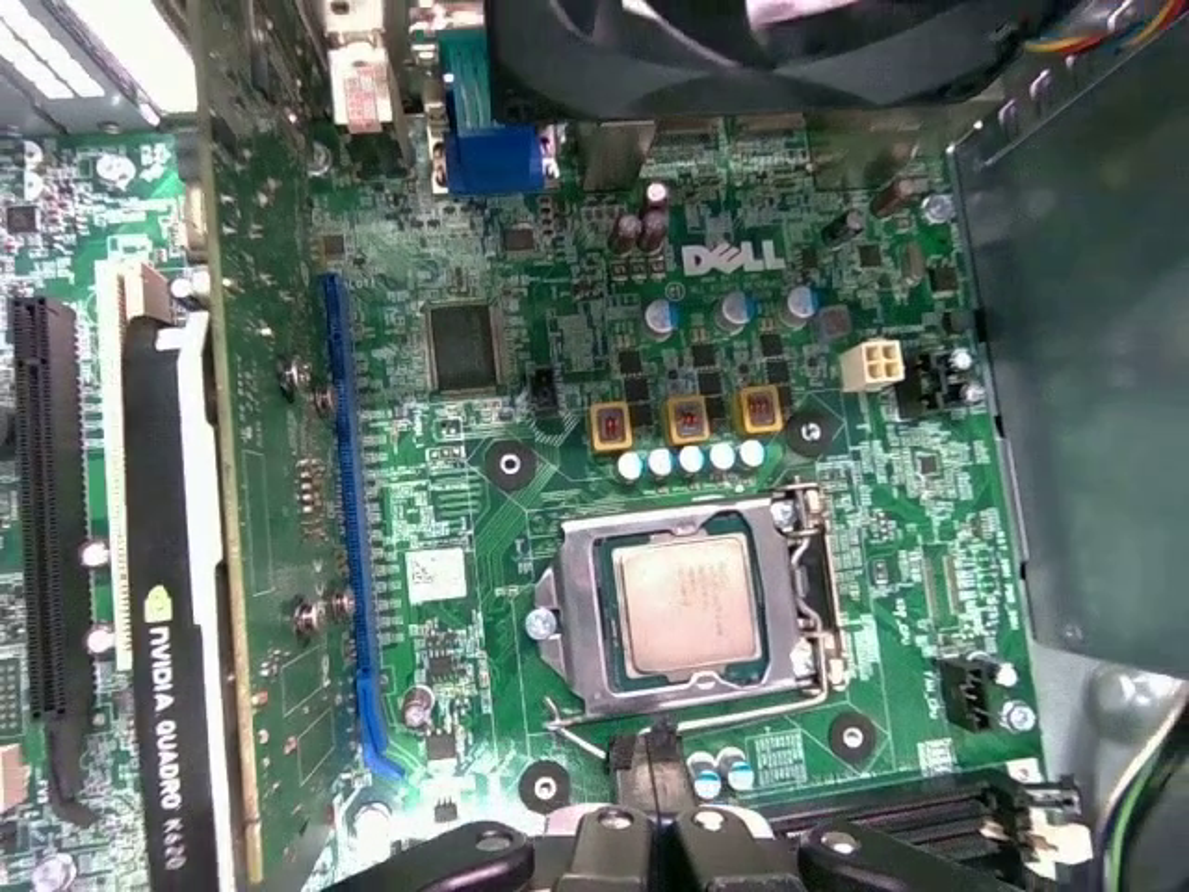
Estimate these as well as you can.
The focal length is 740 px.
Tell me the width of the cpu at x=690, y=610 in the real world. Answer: That'd be about 3.1 centimeters.
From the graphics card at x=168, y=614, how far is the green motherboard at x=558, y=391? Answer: It's about 10.0 centimeters.
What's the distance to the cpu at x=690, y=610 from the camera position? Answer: Roughly 17.1 centimeters from the viewpoint.
